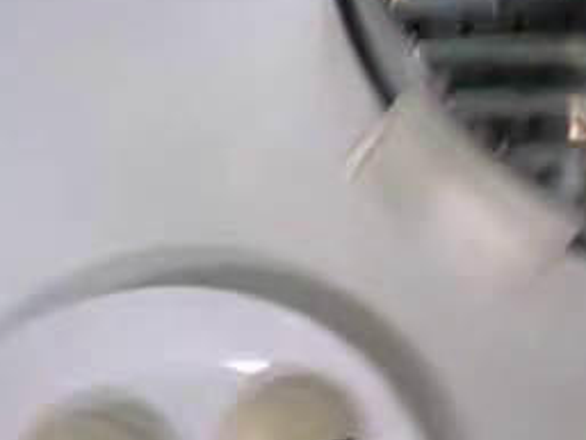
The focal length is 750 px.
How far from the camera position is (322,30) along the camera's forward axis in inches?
18.62

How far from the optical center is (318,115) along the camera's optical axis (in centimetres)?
46.9

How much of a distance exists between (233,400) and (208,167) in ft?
0.45

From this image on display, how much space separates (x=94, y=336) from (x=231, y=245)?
0.09m

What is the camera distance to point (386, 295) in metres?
0.46

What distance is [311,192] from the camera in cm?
46.5

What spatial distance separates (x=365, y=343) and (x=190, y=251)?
0.12 m

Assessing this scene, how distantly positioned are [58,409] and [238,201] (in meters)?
0.15

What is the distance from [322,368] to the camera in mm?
443

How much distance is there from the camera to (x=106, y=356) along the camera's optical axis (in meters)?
0.44

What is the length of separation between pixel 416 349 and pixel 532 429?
0.09 metres

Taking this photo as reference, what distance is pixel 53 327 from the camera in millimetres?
452

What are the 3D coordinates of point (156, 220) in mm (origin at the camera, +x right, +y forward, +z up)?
(-76, 464, -1)

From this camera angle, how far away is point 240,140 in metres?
0.47

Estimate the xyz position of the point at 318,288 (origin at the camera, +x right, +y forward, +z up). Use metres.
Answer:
(0.016, 0.460, -0.042)

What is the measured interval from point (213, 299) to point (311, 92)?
5.43 inches

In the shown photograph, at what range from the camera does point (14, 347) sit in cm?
45.4

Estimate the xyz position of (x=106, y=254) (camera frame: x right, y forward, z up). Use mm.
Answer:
(-103, 462, -21)
